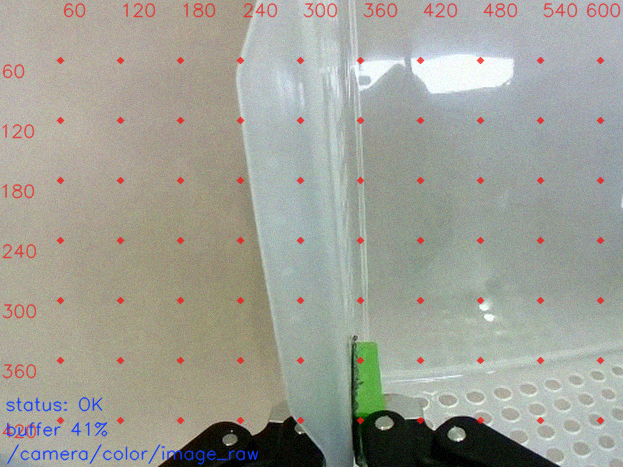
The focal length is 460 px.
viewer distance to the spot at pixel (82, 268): 21.6 cm.
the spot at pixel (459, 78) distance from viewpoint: 16.2 cm.
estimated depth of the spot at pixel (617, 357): 19.0 cm.
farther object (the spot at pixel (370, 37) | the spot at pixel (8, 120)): The spot at pixel (8, 120).
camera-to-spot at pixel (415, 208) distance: 17.9 cm.
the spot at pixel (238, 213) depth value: 19.1 cm.
